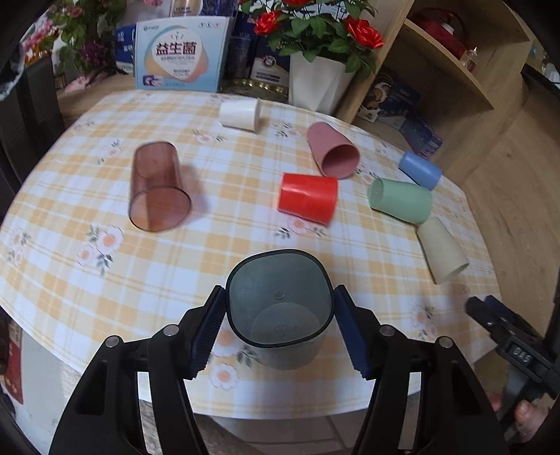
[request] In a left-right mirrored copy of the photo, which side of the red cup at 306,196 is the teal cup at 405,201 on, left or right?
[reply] left
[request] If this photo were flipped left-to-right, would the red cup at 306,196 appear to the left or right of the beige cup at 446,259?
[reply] right
